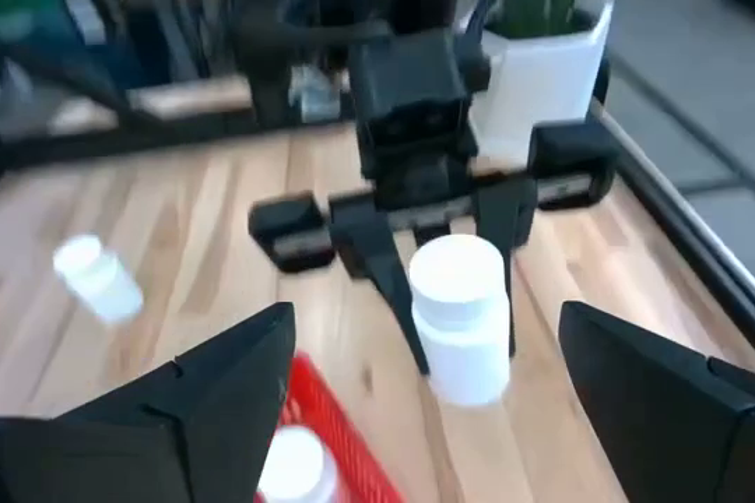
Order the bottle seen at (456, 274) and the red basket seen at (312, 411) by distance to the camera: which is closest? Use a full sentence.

Comparing the bottle seen at (456, 274) and the red basket seen at (312, 411), the smaller distance from the camera belongs to the bottle.

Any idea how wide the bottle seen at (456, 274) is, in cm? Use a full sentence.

To grasp the bottle seen at (456, 274), the gripper must open about 3.6 centimeters.

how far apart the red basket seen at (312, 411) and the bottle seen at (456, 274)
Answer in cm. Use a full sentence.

distance from the red basket seen at (312, 411) to the bottle seen at (456, 274) is roughly 18.5 centimeters

